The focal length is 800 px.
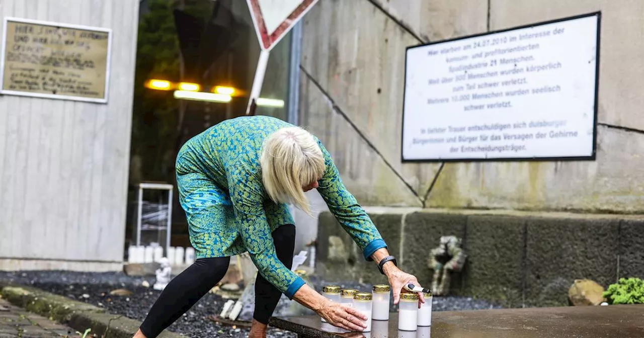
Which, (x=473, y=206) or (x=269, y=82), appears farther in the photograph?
(x=269, y=82)

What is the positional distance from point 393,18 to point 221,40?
1879 mm

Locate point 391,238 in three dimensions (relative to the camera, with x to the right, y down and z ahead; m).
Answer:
(0.56, 0.56, 6.48)

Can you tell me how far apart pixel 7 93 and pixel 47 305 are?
2620 mm

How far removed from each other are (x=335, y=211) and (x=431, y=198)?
3379mm

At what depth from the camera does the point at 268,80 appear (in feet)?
26.3

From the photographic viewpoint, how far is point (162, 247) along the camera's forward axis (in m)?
7.40

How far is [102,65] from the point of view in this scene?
7023 mm

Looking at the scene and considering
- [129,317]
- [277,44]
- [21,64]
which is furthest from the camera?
[277,44]

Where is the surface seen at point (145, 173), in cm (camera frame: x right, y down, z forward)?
(-165, 4, 741)

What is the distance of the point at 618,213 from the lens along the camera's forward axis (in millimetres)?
4898

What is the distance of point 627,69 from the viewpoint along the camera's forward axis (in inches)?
192

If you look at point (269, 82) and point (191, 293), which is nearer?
point (191, 293)

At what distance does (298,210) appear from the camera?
7512 mm

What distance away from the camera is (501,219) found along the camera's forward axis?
548 cm

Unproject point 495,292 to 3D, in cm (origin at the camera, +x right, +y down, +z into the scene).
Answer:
(121, 86, 554)

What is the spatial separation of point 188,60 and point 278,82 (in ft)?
3.18

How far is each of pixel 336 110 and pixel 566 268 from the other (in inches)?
117

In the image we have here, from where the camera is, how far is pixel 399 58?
21.7 ft

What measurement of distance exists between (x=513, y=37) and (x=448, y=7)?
76cm

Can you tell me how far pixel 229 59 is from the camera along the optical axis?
7.78 meters

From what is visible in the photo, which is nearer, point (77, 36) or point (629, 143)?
point (629, 143)

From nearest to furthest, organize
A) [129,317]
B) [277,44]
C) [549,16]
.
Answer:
[129,317] → [549,16] → [277,44]
